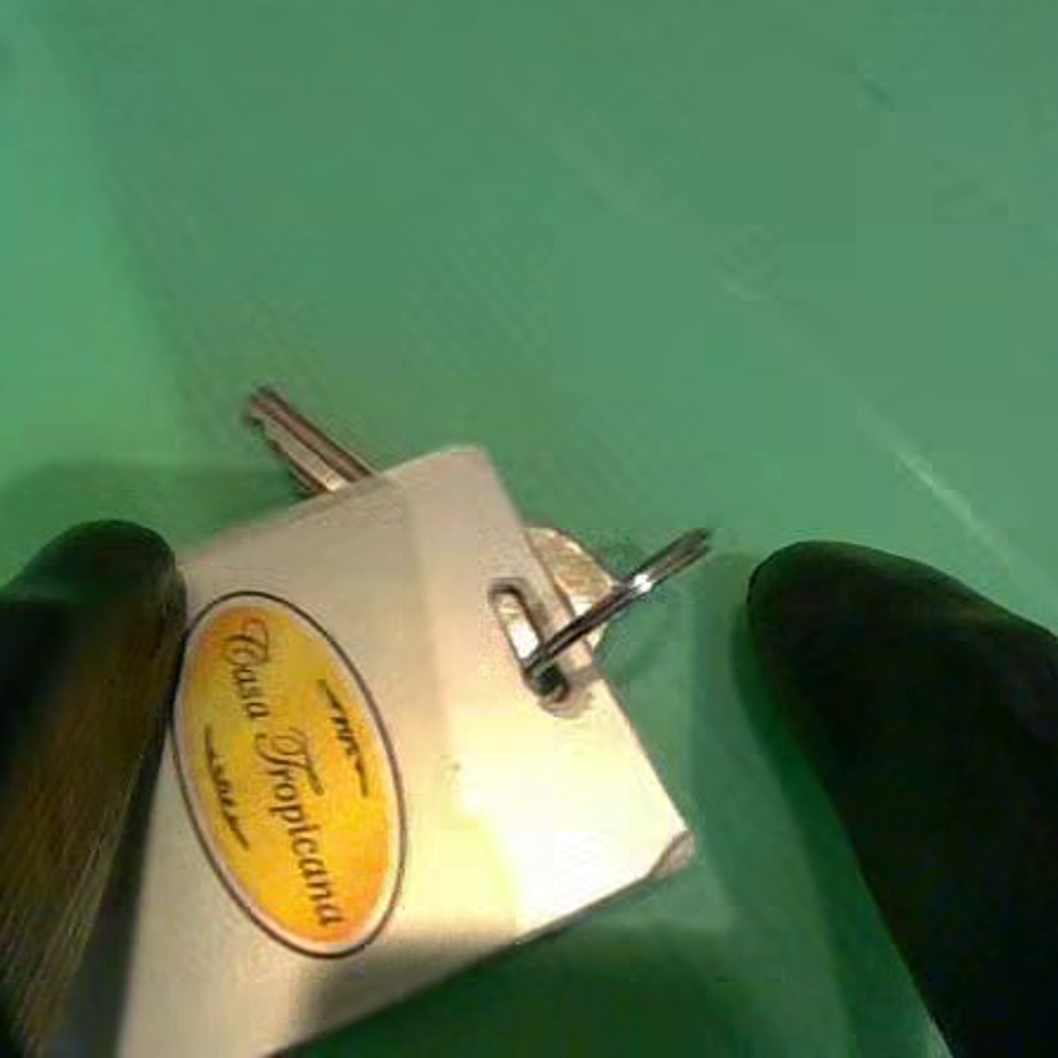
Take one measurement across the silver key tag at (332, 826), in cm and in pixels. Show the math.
Real size ≈ 4.7 cm
Edges: (204, 549), (409, 991)
Size in pixels = √((409 - 204)² + (991 - 549)²) = 487 px
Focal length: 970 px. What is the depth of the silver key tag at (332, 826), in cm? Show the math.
Distance = focal length × real size / size in pixels = 970 × 4.7 / 487 = 9.4 cm
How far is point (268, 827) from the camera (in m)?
0.09
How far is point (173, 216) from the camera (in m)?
0.14
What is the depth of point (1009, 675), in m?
0.07
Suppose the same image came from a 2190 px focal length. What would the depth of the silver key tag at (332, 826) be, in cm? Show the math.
Distance = focal length × real size / size in pixels = 2190 × 4.7 / 487 = 21.1 cm
